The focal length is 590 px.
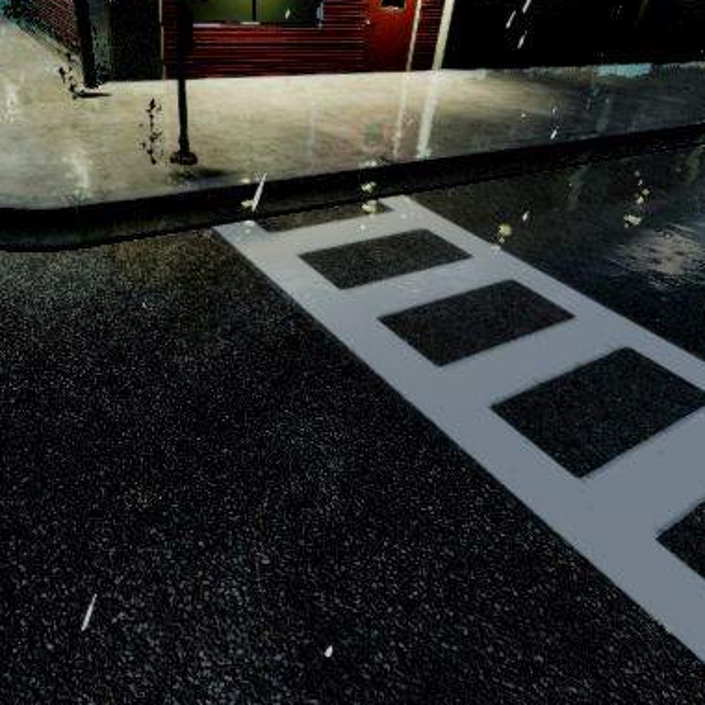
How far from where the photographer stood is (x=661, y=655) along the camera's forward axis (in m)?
3.17

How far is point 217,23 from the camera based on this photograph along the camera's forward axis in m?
11.3

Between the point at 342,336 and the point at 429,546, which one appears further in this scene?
the point at 342,336

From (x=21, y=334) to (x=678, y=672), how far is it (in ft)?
16.1

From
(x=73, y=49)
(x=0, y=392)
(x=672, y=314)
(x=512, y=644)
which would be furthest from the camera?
(x=73, y=49)

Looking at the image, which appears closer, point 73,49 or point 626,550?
point 626,550

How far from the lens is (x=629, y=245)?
7.74 meters

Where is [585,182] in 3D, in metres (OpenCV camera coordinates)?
(3.63, -2.67, 9.69)

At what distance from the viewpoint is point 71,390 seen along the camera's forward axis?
4.16 meters

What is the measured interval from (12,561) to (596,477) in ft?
12.1

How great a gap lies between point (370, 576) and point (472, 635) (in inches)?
23.5

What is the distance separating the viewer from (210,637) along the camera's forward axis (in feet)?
9.39

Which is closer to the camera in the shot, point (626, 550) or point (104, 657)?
point (104, 657)

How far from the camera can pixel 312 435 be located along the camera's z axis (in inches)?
163

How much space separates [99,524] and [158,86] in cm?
956

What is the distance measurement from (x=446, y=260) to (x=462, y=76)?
9775 millimetres

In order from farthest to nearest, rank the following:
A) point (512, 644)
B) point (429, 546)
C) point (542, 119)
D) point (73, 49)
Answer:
point (73, 49)
point (542, 119)
point (429, 546)
point (512, 644)

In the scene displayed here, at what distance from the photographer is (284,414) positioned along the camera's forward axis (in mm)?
4269

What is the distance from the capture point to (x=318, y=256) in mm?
6404

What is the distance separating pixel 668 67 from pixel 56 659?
75.5 ft

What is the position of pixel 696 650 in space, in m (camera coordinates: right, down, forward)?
(1.79, 1.56, 3.22)

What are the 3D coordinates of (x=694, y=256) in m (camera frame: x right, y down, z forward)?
(4.21, -1.18, 7.70)

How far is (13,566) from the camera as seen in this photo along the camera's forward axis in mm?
2999
